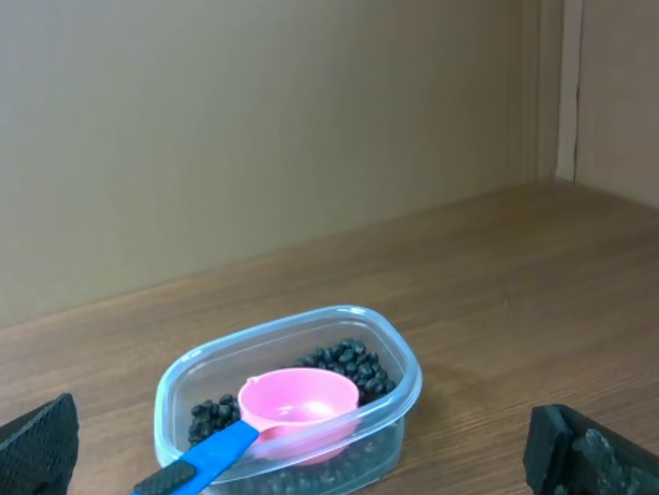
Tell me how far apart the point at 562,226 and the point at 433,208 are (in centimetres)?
17.4

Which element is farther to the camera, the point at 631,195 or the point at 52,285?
the point at 631,195

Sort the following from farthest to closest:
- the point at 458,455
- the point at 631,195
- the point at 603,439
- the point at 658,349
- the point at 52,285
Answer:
the point at 631,195, the point at 52,285, the point at 658,349, the point at 458,455, the point at 603,439

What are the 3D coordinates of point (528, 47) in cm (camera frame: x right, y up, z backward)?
(26.4, 26.5, -64.4)

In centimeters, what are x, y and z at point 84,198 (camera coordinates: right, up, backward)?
(-28.8, 5.8, -54.9)

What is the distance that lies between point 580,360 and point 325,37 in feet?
1.417

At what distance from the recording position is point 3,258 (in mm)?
547

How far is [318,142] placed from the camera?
1.991 ft

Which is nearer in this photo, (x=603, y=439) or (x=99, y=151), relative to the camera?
(x=603, y=439)

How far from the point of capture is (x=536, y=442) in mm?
99

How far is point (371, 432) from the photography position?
0.252m

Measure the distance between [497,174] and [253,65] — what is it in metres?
0.381

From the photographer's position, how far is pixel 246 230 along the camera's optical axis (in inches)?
24.53

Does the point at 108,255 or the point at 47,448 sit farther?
the point at 108,255

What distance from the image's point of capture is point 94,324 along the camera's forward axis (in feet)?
1.778

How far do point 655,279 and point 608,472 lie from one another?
455 mm

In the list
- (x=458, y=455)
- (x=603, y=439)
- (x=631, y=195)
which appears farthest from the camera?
(x=631, y=195)

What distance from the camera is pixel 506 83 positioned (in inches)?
25.72

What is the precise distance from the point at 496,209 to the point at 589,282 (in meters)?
0.210

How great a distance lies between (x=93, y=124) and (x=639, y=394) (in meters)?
0.566

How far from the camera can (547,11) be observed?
63.2cm

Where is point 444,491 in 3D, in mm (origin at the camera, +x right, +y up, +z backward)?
(69, -146, -287)

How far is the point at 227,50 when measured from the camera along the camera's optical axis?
1.758ft
